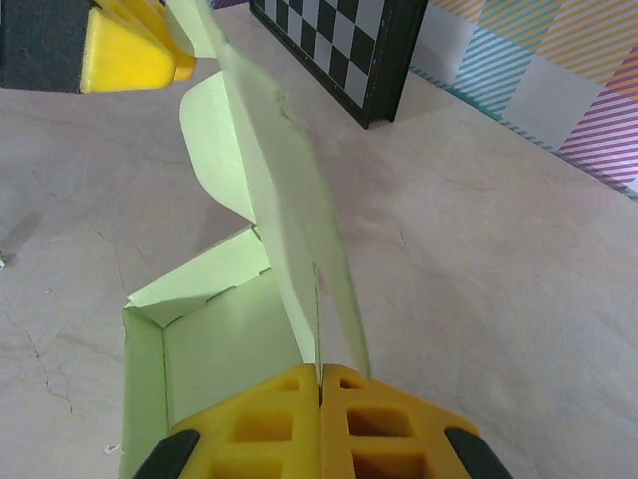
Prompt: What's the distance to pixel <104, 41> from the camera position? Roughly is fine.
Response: 16cm.

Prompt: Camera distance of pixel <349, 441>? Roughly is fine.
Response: 6cm.

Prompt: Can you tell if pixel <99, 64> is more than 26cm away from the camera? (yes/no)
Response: No.

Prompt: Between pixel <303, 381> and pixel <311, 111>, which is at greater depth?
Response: Pixel <311, 111>.

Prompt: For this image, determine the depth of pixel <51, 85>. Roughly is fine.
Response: 16cm.

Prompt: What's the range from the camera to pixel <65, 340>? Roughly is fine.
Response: 28cm.

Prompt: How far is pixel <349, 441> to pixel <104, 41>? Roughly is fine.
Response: 17cm.

